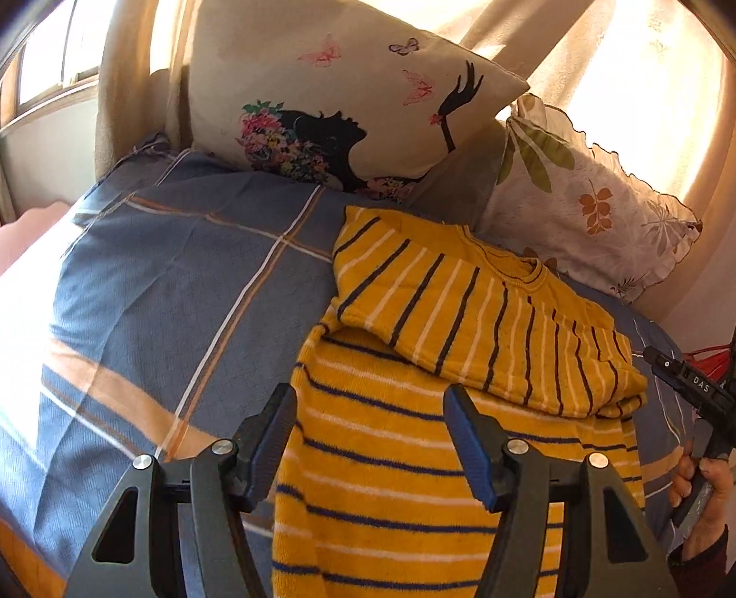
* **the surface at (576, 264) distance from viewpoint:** 0.408 metres
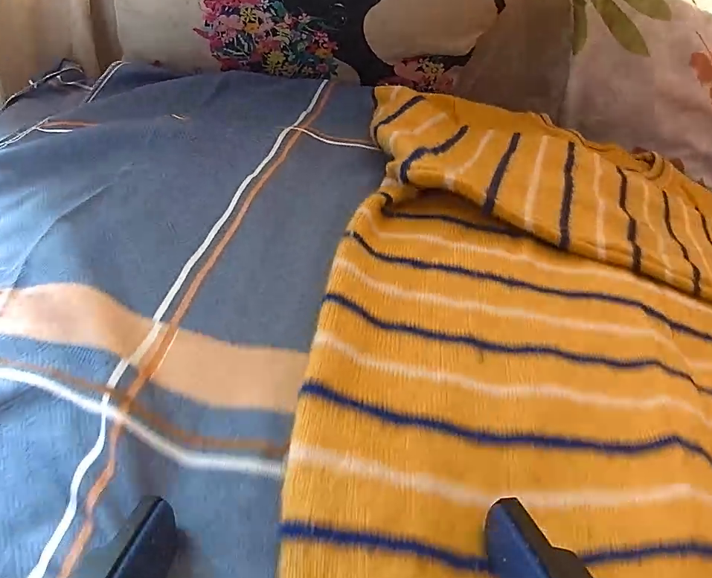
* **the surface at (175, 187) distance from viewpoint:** 0.240 metres
